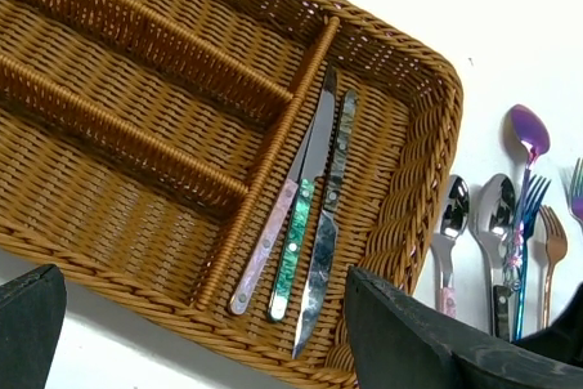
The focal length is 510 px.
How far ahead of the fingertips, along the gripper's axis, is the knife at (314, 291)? Approx. 0.119 m.
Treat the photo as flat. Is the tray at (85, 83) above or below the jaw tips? Above.
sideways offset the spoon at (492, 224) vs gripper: Right: 0.240 m.
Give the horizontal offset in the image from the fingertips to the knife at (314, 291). Right: 0.075 m.
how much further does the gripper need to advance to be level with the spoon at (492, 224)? Approx. 0.193 m.
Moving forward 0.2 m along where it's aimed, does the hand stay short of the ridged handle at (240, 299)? Nope.
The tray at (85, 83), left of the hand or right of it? Left.
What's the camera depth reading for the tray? Approx. 0.390 m.
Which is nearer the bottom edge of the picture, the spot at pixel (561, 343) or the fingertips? The spot at pixel (561, 343).
